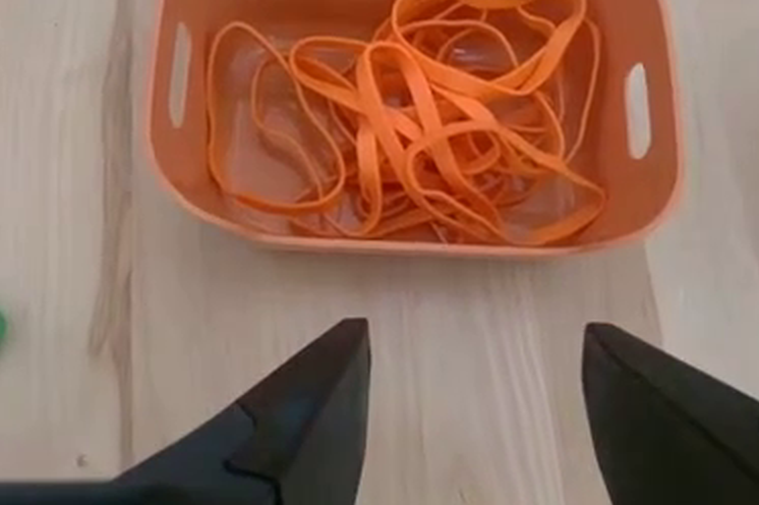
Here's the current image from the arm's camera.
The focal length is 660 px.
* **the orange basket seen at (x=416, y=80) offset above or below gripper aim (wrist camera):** 3 centimetres up
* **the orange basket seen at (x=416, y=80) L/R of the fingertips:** Left
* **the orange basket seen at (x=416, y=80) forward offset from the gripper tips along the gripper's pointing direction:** 12 centimetres
